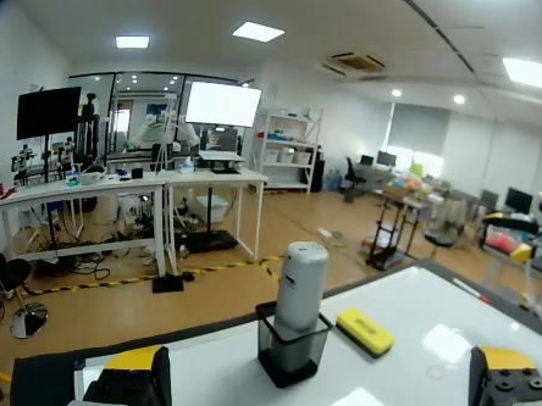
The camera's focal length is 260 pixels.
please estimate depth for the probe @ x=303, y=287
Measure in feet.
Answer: roughly 0.9 feet
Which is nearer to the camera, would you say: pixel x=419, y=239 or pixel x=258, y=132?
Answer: pixel x=419, y=239
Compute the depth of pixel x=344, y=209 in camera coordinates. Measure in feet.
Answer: roughly 14.3 feet
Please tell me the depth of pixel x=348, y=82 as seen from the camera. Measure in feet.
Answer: roughly 15.7 feet
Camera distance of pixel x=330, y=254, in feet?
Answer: roughly 8.4 feet
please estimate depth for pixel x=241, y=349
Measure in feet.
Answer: roughly 1.2 feet
